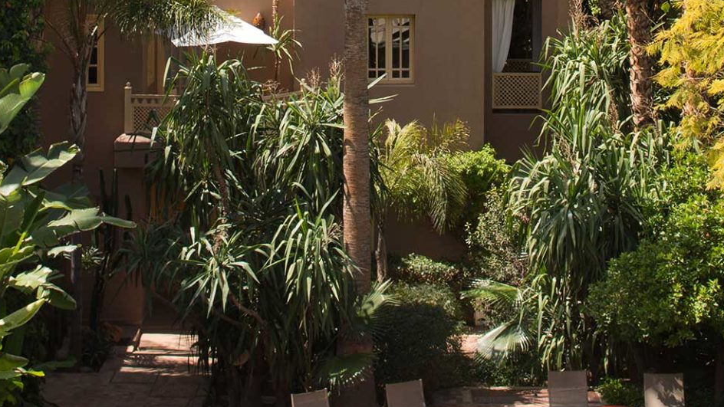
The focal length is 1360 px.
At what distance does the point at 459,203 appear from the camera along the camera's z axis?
22.2 m

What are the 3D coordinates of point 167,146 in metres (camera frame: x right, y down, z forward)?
(-2.58, -0.76, 18.18)

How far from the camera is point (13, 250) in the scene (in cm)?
1119

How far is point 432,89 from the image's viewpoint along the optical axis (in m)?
24.0

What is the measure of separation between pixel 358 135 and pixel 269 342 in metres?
2.92

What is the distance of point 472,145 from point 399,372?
265 inches

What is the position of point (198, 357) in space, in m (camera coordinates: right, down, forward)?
(-2.23, 2.10, 18.71)

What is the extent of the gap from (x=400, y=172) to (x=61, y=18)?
20.5ft

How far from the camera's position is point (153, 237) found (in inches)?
706

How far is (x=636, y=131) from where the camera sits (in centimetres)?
1966

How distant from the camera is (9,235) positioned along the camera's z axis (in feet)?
41.7

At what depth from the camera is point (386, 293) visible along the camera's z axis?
60.4ft

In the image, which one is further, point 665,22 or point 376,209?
point 665,22

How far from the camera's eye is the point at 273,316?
1759 centimetres

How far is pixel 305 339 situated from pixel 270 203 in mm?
1877

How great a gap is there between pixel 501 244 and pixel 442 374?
2556 millimetres

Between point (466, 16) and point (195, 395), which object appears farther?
point (466, 16)

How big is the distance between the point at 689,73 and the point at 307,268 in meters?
5.54

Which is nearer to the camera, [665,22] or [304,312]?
[304,312]

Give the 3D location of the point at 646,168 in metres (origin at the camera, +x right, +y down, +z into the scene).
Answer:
(3.93, -0.49, 18.78)

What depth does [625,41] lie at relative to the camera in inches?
842
